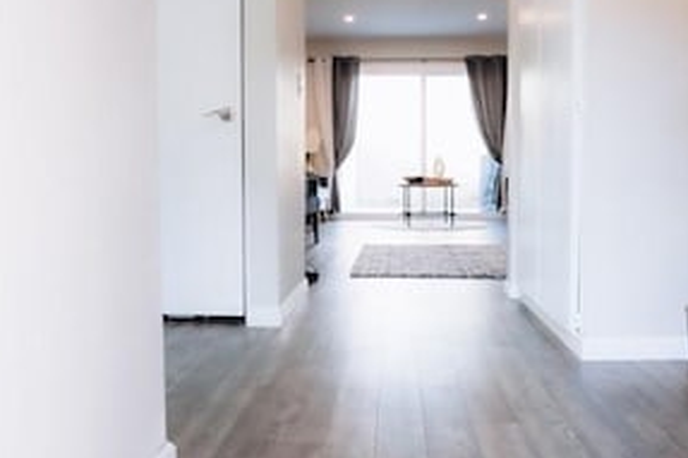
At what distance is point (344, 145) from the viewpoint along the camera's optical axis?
10.5 metres

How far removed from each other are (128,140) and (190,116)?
2.02 meters

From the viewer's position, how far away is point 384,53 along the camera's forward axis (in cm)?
1038

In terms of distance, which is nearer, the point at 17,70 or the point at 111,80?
the point at 17,70

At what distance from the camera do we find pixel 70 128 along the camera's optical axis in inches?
48.4

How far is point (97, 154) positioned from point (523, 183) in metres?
2.86

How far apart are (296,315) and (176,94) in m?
1.16

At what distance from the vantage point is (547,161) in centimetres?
325

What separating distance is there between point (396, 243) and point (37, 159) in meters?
6.27

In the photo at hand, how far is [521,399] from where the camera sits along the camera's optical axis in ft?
7.57

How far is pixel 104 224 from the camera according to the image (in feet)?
4.54

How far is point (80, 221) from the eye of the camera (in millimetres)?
1277

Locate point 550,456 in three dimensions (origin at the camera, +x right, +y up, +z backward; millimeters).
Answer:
(485, -534, -1835)

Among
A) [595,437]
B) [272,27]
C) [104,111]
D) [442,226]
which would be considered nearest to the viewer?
[104,111]

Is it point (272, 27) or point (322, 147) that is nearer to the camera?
point (272, 27)

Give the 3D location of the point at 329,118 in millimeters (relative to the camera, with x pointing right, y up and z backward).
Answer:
(-192, 1488, -10414)

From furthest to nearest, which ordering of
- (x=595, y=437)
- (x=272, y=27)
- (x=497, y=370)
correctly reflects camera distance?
(x=272, y=27) → (x=497, y=370) → (x=595, y=437)

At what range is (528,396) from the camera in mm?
2330

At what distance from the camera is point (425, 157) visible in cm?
1085

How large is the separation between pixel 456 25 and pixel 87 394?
351 inches

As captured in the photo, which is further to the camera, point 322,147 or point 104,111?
point 322,147

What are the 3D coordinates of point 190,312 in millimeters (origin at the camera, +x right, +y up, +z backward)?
(-695, -378, -3544)

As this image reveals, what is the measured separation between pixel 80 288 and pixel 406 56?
9.53 meters
